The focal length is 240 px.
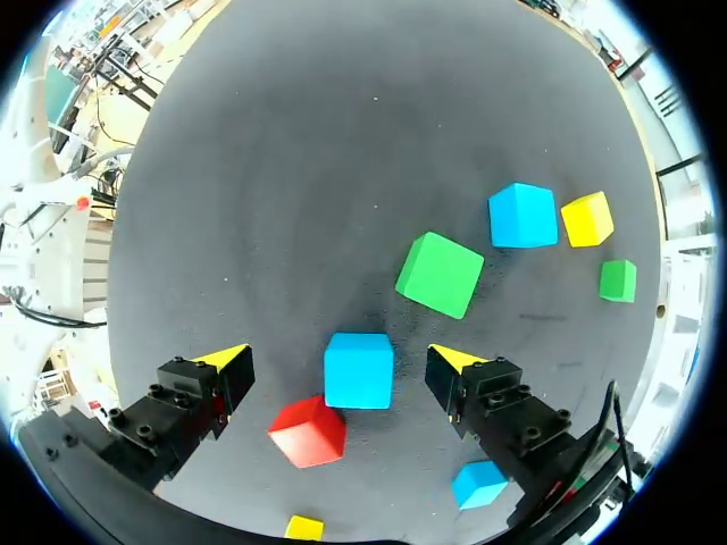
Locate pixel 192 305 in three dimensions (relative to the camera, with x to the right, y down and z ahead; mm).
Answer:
(-103, 27, 133)

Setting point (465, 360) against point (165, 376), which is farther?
point (465, 360)

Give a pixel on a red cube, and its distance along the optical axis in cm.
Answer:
(308, 430), 9.4 cm

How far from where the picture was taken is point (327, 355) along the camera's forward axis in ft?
0.312

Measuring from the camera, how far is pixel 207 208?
133 millimetres

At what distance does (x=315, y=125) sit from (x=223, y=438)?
23.3cm

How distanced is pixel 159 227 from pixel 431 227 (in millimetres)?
186

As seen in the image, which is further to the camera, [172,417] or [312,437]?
[312,437]

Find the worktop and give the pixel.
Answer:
(340, 136)

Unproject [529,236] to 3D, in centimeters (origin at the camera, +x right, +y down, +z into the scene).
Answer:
(8.9, -1.4, 9.2)

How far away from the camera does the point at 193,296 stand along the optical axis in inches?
5.23

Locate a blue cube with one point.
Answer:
[358, 369]

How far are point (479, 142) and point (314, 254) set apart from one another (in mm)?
124

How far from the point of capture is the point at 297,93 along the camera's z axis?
130 mm

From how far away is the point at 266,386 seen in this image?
12.8 cm

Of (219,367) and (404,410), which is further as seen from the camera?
(404,410)

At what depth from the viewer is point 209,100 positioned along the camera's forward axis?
137 millimetres

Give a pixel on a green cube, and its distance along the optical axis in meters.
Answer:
(439,275), 0.092 meters

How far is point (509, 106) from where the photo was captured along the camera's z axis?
0.387ft

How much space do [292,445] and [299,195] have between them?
0.135 meters

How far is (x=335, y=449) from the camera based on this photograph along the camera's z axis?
0.097m
